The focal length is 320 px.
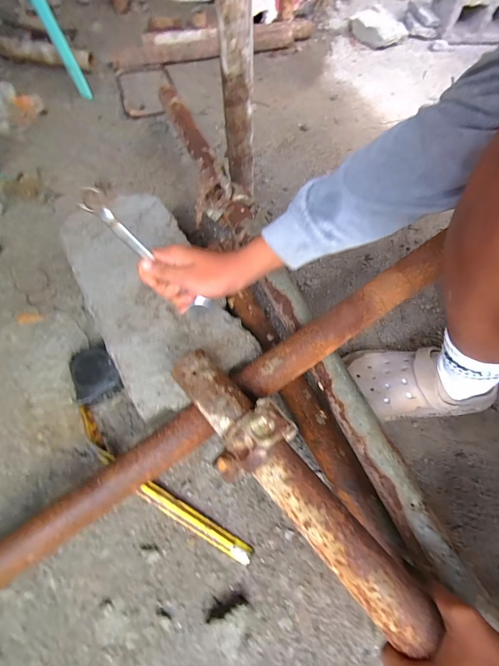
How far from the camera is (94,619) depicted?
1.338 feet

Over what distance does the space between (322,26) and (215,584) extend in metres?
1.657

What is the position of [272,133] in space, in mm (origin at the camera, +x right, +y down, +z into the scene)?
(63, -537, 871)

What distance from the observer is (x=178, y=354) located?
44.3cm

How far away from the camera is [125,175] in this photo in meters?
0.792

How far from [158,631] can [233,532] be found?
139 mm

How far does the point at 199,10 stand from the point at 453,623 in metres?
1.735

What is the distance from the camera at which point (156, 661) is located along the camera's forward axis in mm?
391

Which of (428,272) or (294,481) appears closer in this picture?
(294,481)

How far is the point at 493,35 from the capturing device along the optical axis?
3.696ft

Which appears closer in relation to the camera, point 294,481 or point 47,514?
point 294,481

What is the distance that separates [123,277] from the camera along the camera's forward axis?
1.617ft

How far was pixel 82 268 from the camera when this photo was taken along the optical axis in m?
0.502

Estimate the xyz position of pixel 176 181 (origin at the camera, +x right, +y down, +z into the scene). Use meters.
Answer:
(-0.175, -0.365, 0.779)

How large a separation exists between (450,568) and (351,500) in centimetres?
11.3

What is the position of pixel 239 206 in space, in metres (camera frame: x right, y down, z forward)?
(-0.019, -0.227, 0.581)

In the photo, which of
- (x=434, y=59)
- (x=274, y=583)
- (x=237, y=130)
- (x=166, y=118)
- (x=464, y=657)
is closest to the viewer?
(x=464, y=657)

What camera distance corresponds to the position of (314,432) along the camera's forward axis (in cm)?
44.5

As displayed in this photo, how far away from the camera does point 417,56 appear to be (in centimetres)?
110.4

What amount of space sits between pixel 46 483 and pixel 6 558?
0.377 ft

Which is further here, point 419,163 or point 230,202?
point 230,202

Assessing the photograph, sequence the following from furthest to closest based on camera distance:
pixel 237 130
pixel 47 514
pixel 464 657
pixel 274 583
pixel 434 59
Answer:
pixel 434 59 > pixel 237 130 > pixel 274 583 > pixel 47 514 > pixel 464 657

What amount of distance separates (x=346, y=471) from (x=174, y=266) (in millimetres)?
336
